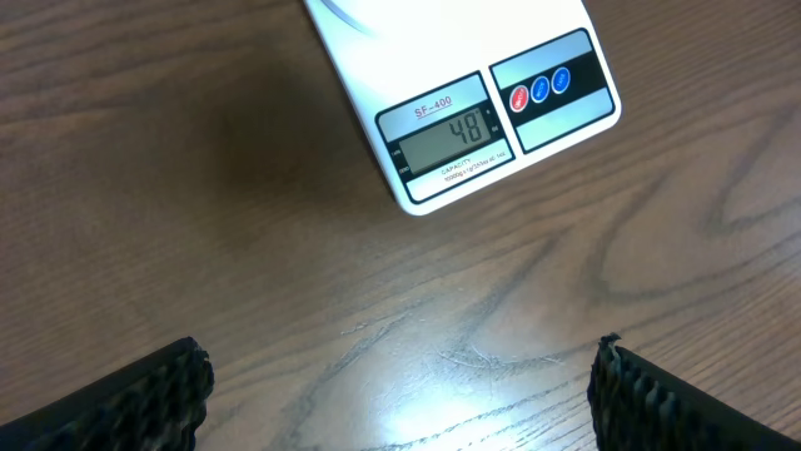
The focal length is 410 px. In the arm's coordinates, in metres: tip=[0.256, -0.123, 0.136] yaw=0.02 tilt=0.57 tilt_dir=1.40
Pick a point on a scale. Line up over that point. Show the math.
Scale: pixel (362, 36)
Going straight down, the gripper lands at: (372, 308)
Offset right in the image ≈ -0.010 m
Offset up in the image ≈ 0.149 m
Image right, in the arm's axes = (cos(yaw), sin(yaw)) = (cos(0.02), sin(0.02)) = (1.000, 0.020)
Image up, in the arm's axes = (-sin(yaw), cos(yaw)) = (-0.020, 1.000)
Move = offset right × image right + offset up × image up = -0.010 × (1.000, 0.020) + 0.149 × (-0.020, 1.000) = (-0.013, 0.149) m
New position = tip + move = (0.256, -0.123) + (-0.013, 0.149) = (0.243, 0.026) m
Length of the move = √((-0.013)² + 0.149²) = 0.150 m
Lined up before moving (within 0.02 m)? 0.150 ≥ 0.02, so no
